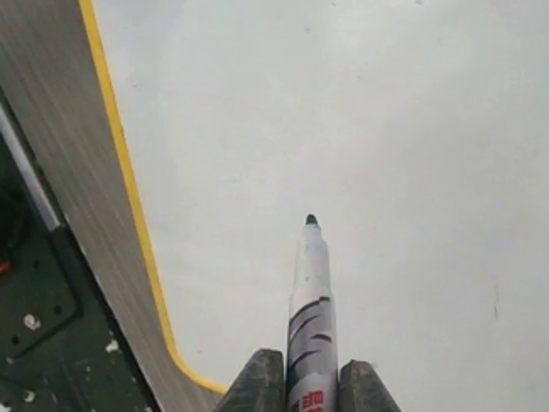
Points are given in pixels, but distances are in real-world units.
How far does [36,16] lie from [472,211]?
1.477 ft

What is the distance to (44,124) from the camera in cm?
58.3

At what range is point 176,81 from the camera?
0.33 m

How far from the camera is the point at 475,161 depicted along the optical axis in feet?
0.89

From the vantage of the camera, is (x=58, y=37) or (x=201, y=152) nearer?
(x=201, y=152)

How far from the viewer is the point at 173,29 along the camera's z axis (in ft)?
1.02

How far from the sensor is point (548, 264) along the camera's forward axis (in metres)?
0.28

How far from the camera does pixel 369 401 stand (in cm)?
11.4

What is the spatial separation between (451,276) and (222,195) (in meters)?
0.12

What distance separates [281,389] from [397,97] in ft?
0.56

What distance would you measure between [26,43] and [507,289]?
18.11 inches

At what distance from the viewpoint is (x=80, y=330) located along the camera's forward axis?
52.1 centimetres

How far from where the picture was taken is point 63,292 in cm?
52.5

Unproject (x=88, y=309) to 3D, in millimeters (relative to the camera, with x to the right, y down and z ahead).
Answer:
(-130, 74, 523)

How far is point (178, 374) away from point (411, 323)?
208 mm

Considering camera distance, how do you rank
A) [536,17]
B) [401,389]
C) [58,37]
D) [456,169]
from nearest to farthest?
[536,17]
[456,169]
[401,389]
[58,37]

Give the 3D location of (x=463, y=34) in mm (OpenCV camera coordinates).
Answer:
(64, -57, 247)

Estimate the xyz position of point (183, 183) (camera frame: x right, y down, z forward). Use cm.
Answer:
(-4.3, -1.0, 35.9)

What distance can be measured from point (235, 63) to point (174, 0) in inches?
1.31

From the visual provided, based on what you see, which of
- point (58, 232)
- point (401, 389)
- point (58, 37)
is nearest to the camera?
point (401, 389)

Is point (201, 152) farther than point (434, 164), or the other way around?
point (201, 152)

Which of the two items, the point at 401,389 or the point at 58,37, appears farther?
the point at 58,37

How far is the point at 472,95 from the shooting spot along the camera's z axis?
0.26 m
